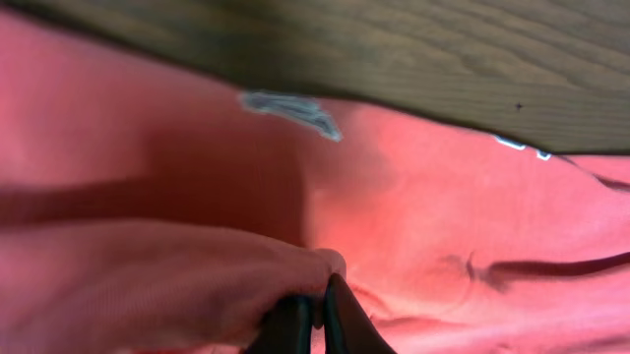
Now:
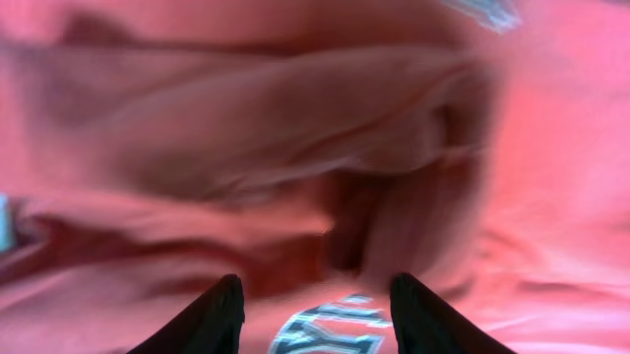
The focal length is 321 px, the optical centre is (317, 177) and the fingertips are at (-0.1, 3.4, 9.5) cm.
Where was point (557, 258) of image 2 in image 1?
[394, 300]
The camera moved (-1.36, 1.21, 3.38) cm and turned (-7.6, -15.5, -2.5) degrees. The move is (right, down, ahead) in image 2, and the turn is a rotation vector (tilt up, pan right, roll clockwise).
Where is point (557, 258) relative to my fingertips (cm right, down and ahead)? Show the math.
In image 1: (394, 300)
Lens distortion: small
Without the rotation = (394, 300) rotated by (7.6, 15.5, 2.5) degrees = (484, 269)
Parallax in x = 484 - 557 = -73 px
Pixels from centre = 484 - 317 = 167 px
Depth = (focal length * move right - pixels from centre * move ahead) / parallax = (321 * (-1.36) - 167 * 3.38) / (-73) = (-436.56 - 564.46) / (-73) = -1001.02 / (-73) = 13.7 cm
Right of the camera ~ 10.4 cm
Down from the camera ~ 3.5 cm
From the fingertips = (right, down, depth) - fingertips = (10.4, 3.5, 13.7) - (-0.1, 3.4, 9.5) = (10.5, 0.1, 4.2) cm
Between the fingers? no
